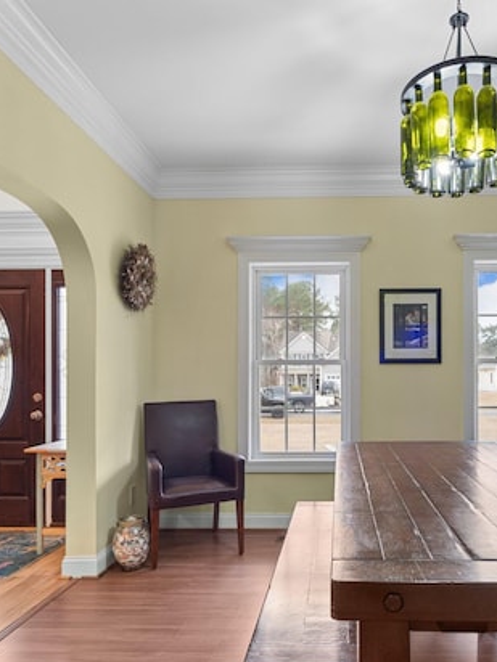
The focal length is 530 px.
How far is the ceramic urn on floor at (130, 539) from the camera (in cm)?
340.0
